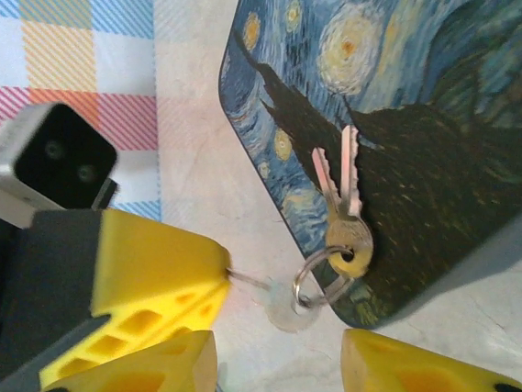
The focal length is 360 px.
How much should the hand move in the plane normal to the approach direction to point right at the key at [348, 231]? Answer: 0.8 inches right, 0.9 inches up.
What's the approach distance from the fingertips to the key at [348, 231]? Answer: Approximately 0.8 inches.
